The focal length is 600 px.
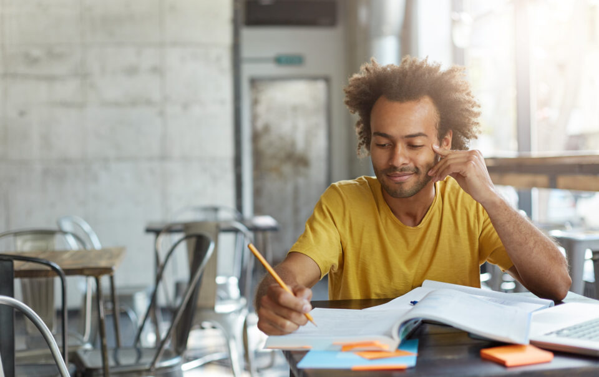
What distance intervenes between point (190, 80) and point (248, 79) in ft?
6.84

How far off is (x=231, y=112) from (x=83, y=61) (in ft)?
4.17

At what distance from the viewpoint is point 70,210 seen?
16.2ft

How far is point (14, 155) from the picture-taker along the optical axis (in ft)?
16.0

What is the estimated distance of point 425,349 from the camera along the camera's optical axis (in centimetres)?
95

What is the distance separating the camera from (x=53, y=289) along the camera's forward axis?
8.39 ft

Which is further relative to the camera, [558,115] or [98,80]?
[98,80]

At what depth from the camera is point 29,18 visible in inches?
191

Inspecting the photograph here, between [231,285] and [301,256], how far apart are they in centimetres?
223

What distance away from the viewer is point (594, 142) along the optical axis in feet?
11.4

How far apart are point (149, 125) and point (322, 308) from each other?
4108 mm

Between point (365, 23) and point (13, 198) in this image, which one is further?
point (365, 23)

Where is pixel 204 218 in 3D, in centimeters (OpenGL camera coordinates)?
(-75, -24, -478)

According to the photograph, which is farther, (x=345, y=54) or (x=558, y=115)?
(x=345, y=54)

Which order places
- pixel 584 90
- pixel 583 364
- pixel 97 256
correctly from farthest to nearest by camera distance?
1. pixel 584 90
2. pixel 97 256
3. pixel 583 364

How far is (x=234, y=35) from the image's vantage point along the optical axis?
16.6 ft

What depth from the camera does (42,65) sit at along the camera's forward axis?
16.0ft

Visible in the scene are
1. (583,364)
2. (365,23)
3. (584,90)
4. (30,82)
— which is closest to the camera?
(583,364)

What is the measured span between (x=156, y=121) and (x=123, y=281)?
1360 mm

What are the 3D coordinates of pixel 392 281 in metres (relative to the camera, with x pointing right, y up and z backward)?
(0.23, -0.23, -1.47)

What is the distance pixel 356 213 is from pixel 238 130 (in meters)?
3.66

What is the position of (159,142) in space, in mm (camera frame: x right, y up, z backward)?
(-1174, 384, -5031)

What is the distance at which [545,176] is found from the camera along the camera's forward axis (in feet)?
9.63
